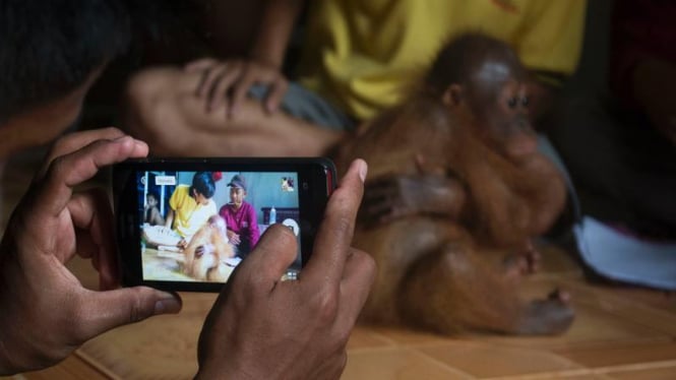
<question>i need the depth for the point at (630, 322)
Write numbers in words.</question>
<answer>one hundred twenty-seven centimetres</answer>
<question>i need the depth for the point at (44, 242)
Write numbers in words.</question>
<answer>eighty-nine centimetres</answer>
<question>i need the depth for the black smartphone at pixel (211, 214)
Write numbers in words.</question>
<answer>ninety-one centimetres</answer>
<question>i need the depth for the point at (481, 187)
Write numbers in words.</question>
<answer>one hundred twenty-five centimetres</answer>
<question>i need the depth for the point at (154, 282)
Write numbers in words.</question>
<answer>ninety-one centimetres</answer>
<question>Give an estimate of the distance between the black smartphone at pixel (211, 214) and the point at (44, 242). Write numbers in words.</question>
<answer>ten centimetres</answer>
